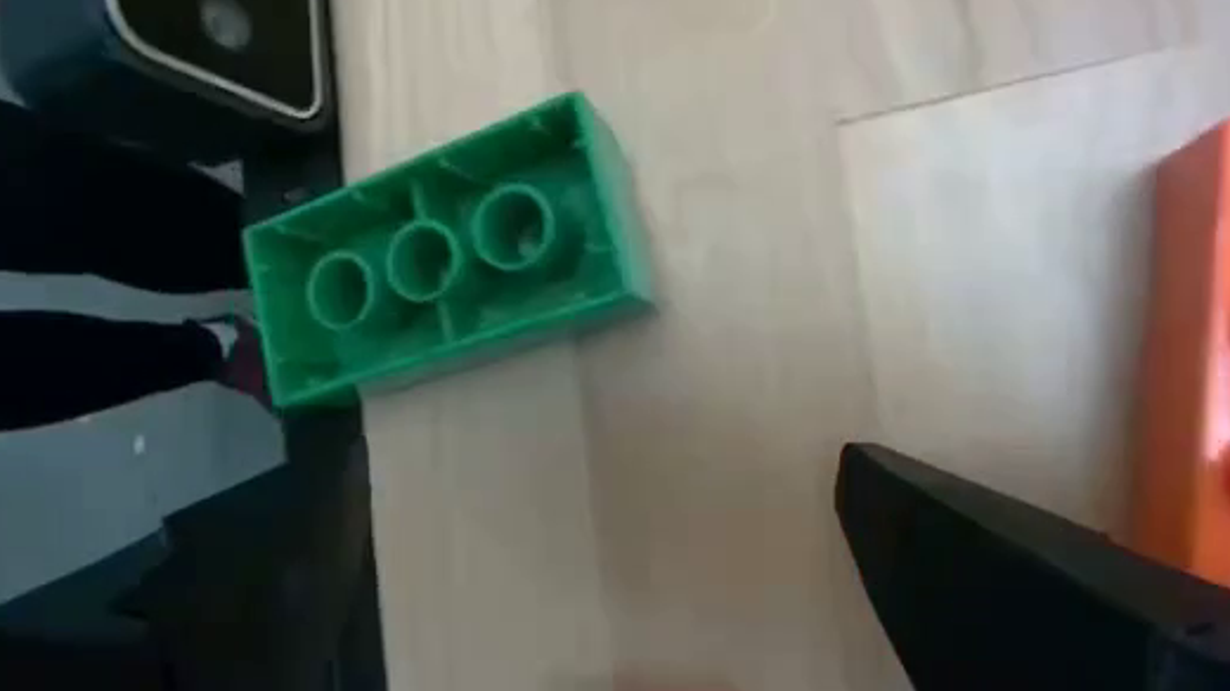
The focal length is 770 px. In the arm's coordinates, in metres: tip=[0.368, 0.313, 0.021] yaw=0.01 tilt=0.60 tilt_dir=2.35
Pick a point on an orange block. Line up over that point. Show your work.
Orange block: at (1212, 474)
Where the gripper would land: (655, 453)
Error right in the image ≈ 0.068 m
Error up in the image ≈ 0.001 m
Image right, in the arm's axes = (cos(yaw), sin(yaw)) = (cos(0.01), sin(0.01)) = (1.000, 0.010)
Image up, in the arm's axes = (-sin(yaw), cos(yaw)) = (-0.010, 1.000)
Move = error right × image right + error up × image up = 0.068 × (1.000, 0.010) + 0.001 × (-0.010, 1.000) = (0.068, 0.002) m
Target = tip + move = (0.368, 0.313) + (0.068, 0.002) = (0.436, 0.315) m
Length of the move = √(0.068² + 0.002²) = 0.068 m
Already lined up (within 0.02 m)? 0.068 ≥ 0.02, so no
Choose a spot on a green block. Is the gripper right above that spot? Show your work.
Green block: at (471, 256)
Where the gripper would land: (655, 453)
Error right in the image ≈ -0.024 m
Error up in the image ≈ 0.031 m
Image right, in the arm's axes = (cos(yaw), sin(yaw)) = (cos(0.01), sin(0.01)) = (1.000, 0.010)
Image up, in the arm's axes = (-sin(yaw), cos(yaw)) = (-0.010, 1.000)
Move = error right × image right + error up × image up = -0.024 × (1.000, 0.010) + 0.031 × (-0.010, 1.000) = (-0.024, 0.031) m
Target = tip + move = (0.368, 0.313) + (-0.024, 0.031) = (0.344, 0.344) m
Length of the move = √((-0.024)² + 0.031²) = 0.039 m
Lined up (within 0.02 m)? 0.039 ≥ 0.02, so no
